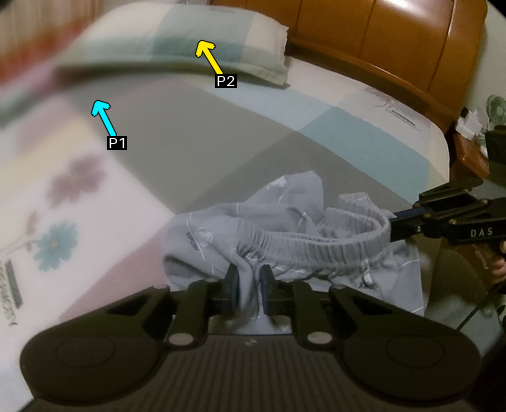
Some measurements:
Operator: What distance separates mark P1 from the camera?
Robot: 40.2 cm
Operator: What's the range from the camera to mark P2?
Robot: 45.0 cm
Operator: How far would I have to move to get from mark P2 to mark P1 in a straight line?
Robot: 28.1 cm
